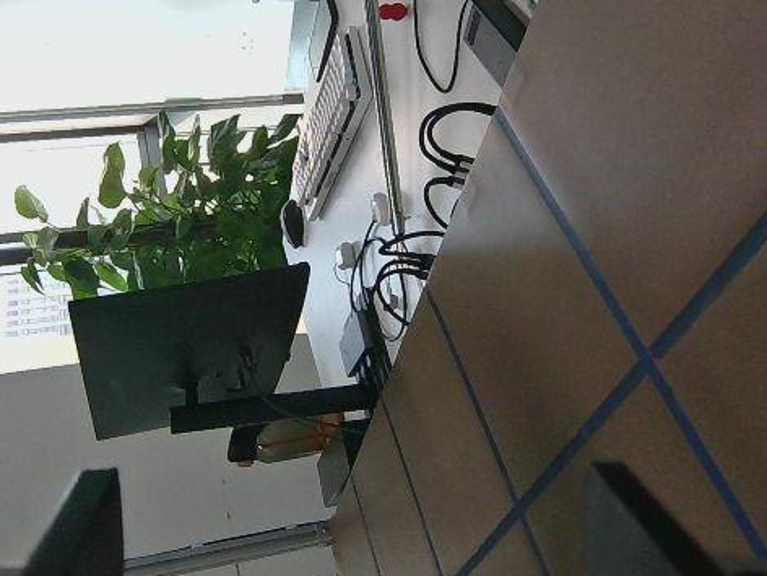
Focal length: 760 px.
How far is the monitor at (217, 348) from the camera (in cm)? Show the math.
True size ≈ 30.7 cm
Edges: (82, 371), (292, 336)
Size in the image = √((292 - 82)² + (371 - 336)²) = 213 px
Distance from the camera = focal length · true size / size in the image = 760 · 30.7 / 213 = 109.5 cm
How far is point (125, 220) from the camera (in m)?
3.048
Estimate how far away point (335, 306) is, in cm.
140.6
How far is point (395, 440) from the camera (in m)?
0.930
